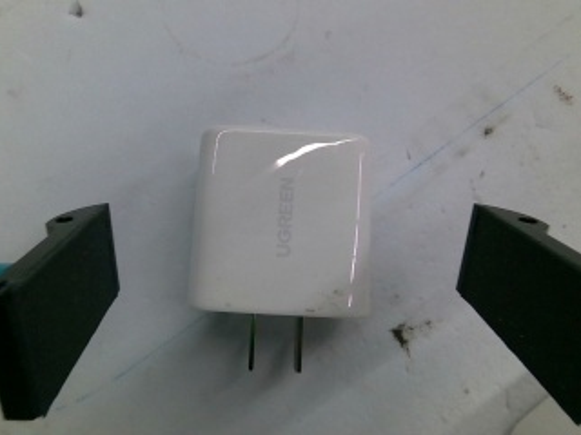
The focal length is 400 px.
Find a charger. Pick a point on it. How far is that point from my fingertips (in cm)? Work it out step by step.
Where the fingertips would meet: at (286, 243), depth ~ 11.4 cm
Charger: at (280, 225), depth ~ 9.9 cm
Ahead = object depth - fingertip depth = 9.9 - 11.4 = -1.5 cm
Right of the fingertips ~ -0.3 cm
Down from the fingertips ~ -0.5 cm
Total distance = sqrt(ahead**2 + right**2 + down**2) = sqrt((-1.5)**2 + (-0.3)**2 + (-0.5)**2) = 1.6 cm
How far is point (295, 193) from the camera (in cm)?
10.1
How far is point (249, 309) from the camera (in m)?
0.096
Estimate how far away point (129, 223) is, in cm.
12.7
